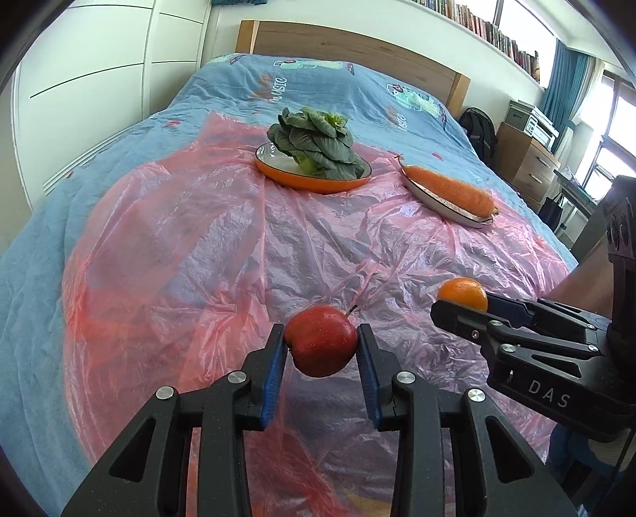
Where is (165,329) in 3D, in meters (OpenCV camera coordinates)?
(-0.089, 0.035, 0.118)

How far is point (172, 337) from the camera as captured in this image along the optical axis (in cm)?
11.7

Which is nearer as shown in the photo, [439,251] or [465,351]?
[465,351]

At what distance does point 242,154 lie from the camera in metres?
0.322

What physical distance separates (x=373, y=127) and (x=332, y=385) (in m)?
0.783

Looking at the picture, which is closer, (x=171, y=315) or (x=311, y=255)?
(x=171, y=315)

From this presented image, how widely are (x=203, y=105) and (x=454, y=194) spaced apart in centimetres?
76.0

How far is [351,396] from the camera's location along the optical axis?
132mm

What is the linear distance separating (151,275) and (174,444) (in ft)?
0.437

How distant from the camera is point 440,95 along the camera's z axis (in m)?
1.201

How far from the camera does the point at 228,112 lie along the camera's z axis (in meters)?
0.553

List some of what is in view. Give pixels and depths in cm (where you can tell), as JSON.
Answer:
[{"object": "bed", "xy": [131, 167]}, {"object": "apple", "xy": [321, 345], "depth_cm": 9.8}, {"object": "pink plastic sheet", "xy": [223, 238], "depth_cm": 19.0}]

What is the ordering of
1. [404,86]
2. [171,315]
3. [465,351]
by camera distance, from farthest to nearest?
[404,86] → [465,351] → [171,315]

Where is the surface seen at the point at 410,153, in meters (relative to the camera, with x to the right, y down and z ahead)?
(0.237, -0.300, 0.552)

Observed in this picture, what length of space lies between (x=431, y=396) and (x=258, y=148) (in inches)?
14.40

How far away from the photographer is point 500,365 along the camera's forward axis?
0.239 ft

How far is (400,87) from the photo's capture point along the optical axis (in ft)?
3.012

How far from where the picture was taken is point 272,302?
0.164 metres
